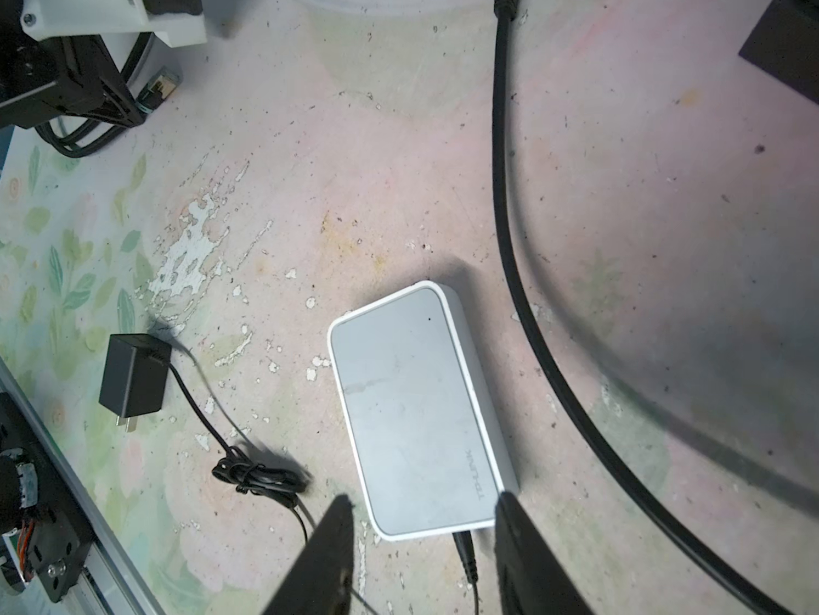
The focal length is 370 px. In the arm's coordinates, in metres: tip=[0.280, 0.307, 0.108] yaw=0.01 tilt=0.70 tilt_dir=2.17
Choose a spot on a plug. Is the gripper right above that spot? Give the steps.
Plug: pixel (137, 352)
Where the gripper would land: (485, 441)
Gap right in the picture ≈ -0.245 m
Gap up in the picture ≈ 0.033 m
Picture right, in the arm's axes = (cos(yaw), sin(yaw)) = (cos(0.01), sin(0.01)) = (1.000, 0.010)
Picture up, in the arm's axes = (-sin(yaw), cos(yaw)) = (-0.010, 1.000)
Move = gap right * picture right + gap up * picture up = -0.245 * (1.000, 0.010) + 0.033 * (-0.010, 1.000) = (-0.245, 0.031) m
Target = tip + move = (0.280, 0.307) + (-0.245, 0.031) = (0.035, 0.338) m
Distance to move = sqrt((-0.245)^2 + 0.031^2) = 0.247 m
Lined up (within 0.02 m)? 0.247 >= 0.02, so no
